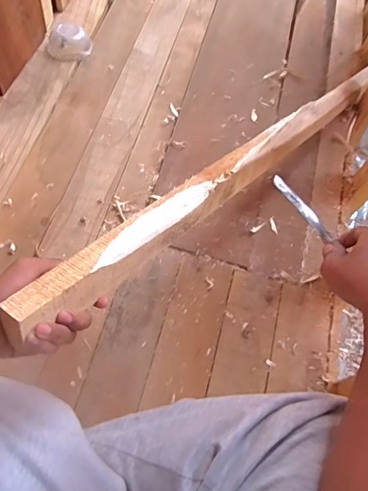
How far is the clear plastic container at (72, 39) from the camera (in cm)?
90.3
